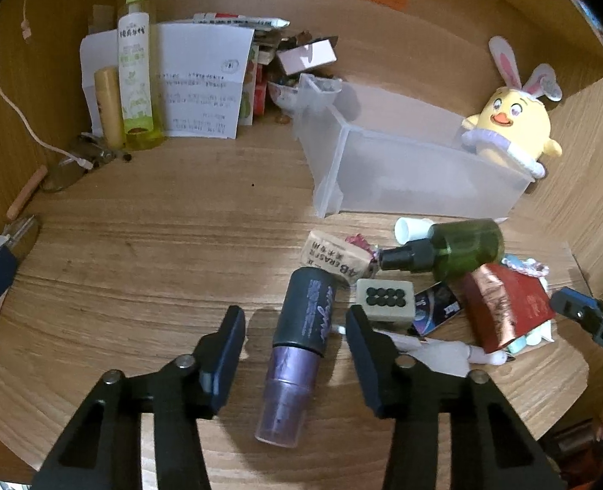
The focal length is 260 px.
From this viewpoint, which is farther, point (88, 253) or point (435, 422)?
point (88, 253)

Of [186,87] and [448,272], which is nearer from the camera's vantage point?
[448,272]

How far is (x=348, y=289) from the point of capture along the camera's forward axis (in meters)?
0.152

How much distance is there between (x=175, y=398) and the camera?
0.182ft

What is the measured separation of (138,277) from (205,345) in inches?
3.15

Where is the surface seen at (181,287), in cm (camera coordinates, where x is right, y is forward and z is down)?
(-6.7, 13.2, 2.4)

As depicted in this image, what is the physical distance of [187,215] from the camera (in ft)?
0.558

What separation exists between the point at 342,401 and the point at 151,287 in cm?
11.8

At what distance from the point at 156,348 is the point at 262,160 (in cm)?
18.4

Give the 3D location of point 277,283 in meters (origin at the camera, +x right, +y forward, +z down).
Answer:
(-0.014, 0.145, 0.022)

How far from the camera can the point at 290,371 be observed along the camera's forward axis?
9.6 centimetres

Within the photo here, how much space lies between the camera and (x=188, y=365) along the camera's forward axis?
69 mm

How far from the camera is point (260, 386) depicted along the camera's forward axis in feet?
0.346

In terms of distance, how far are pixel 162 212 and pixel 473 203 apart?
0.919 ft

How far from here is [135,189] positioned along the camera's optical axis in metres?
0.180

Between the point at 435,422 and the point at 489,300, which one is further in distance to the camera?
the point at 489,300

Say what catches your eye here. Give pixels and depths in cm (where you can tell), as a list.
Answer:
- yellow chick plush (512,129)
- eraser packet (334,259): 15.5 cm
- clear plastic bin (401,172)
- green spray bottle (456,246): 15.0 cm
- black cap (306,310): 11.3 cm
- red packet (506,307)

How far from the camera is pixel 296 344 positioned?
0.103m
